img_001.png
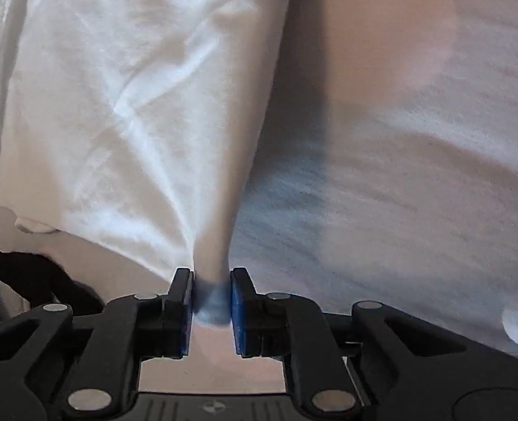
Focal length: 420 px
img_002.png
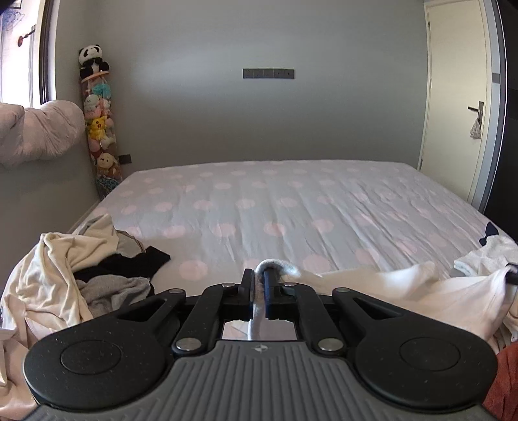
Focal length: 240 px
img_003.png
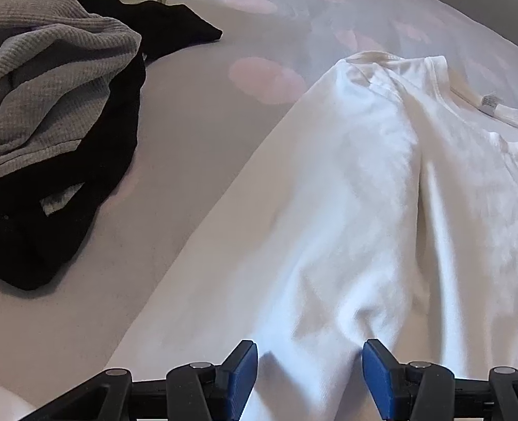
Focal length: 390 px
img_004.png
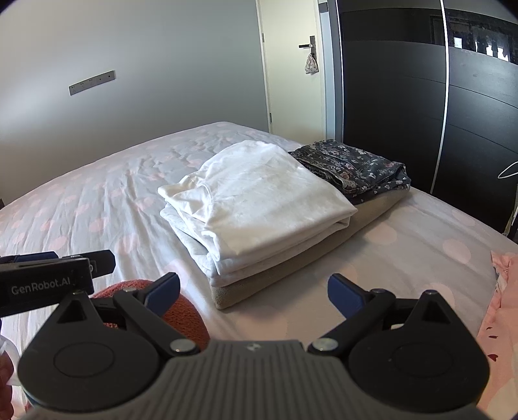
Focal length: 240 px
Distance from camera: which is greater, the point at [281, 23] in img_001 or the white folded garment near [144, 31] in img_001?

the white folded garment near [144, 31] in img_001

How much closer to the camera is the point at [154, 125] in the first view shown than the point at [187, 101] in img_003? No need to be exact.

90 mm

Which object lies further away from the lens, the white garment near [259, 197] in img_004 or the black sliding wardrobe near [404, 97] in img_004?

the black sliding wardrobe

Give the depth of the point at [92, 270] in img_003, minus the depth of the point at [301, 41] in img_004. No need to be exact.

-1590 mm

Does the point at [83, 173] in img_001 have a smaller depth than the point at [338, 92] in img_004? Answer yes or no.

yes

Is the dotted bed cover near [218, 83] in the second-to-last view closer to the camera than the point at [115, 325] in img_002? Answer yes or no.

no

